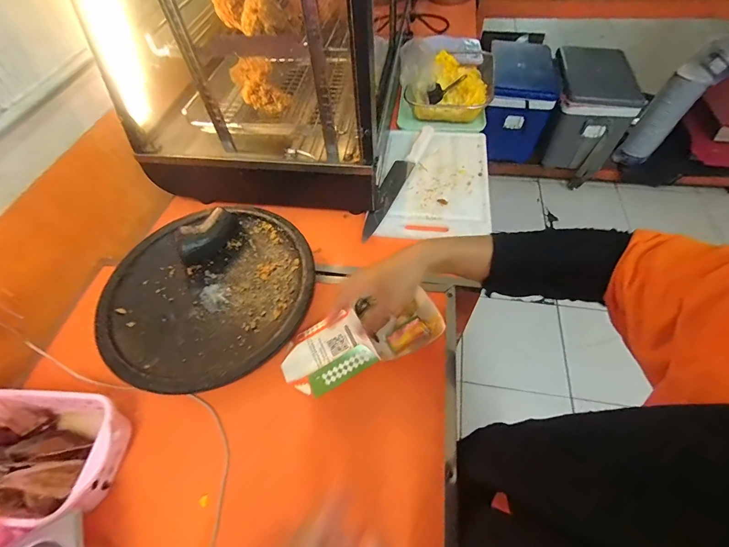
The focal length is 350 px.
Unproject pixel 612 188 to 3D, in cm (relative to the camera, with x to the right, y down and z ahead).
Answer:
(129.2, -44.0, 181.4)

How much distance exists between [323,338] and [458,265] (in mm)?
247

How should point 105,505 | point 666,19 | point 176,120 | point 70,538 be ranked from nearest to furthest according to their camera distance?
point 70,538 → point 105,505 → point 176,120 → point 666,19

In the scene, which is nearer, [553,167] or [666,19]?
[666,19]

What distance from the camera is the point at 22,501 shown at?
1.380 feet

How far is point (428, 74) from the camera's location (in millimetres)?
885

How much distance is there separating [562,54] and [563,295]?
182.7 centimetres

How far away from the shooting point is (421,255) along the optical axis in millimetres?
385

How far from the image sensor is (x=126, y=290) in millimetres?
591

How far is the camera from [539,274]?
0.40 m

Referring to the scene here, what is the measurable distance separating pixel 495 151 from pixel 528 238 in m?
1.61

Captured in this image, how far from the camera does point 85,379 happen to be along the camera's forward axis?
0.53 m

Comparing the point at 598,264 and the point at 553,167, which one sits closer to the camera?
the point at 598,264

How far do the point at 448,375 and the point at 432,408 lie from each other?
0.05m

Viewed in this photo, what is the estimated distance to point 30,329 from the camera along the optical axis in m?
0.66

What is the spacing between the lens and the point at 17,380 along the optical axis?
61.1 centimetres

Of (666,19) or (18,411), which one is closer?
(18,411)

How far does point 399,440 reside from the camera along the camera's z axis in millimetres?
500

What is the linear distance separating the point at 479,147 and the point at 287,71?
0.45m

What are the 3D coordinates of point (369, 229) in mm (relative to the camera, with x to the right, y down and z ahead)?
(10, -88, 702)

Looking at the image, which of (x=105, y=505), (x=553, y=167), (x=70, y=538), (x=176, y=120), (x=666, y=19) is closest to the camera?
(x=70, y=538)

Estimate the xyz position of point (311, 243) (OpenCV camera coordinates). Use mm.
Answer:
(-100, -56, 661)

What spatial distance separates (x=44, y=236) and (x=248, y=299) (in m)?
0.45
